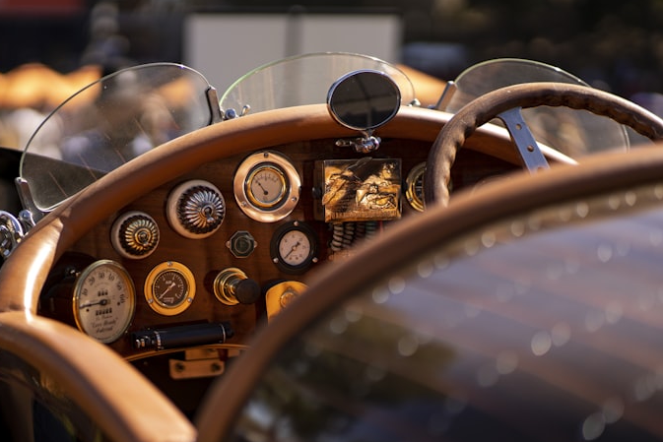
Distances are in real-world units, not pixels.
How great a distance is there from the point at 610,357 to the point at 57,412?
1.05m

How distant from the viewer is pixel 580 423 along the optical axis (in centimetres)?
108

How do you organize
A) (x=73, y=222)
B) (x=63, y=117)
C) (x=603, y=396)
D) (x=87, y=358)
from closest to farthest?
1. (x=603, y=396)
2. (x=87, y=358)
3. (x=73, y=222)
4. (x=63, y=117)

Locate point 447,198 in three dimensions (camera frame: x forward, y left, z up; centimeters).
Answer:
(223, -23, 4)

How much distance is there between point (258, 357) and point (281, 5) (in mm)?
42509

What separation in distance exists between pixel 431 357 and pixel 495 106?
1450 millimetres

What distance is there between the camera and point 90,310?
2.49m

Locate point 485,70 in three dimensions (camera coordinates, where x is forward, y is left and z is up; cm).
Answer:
(320, -43, 42)

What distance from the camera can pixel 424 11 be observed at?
1895 inches

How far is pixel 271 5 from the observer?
43.6 meters

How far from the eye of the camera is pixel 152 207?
266 cm

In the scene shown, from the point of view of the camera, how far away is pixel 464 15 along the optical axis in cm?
4599

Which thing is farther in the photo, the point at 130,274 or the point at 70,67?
the point at 70,67

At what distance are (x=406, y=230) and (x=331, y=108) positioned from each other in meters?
1.40

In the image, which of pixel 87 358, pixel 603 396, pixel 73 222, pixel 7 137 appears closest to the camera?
pixel 603 396

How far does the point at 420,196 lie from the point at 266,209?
40 centimetres

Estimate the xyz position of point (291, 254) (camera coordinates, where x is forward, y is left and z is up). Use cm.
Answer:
(295, 11, -9)

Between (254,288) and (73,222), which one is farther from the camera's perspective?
(254,288)

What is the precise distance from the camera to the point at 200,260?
2845mm

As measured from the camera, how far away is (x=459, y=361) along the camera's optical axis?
1145 millimetres

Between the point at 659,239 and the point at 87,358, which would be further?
the point at 87,358

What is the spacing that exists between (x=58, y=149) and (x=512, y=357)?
6.40 feet

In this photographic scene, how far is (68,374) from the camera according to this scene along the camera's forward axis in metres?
1.69
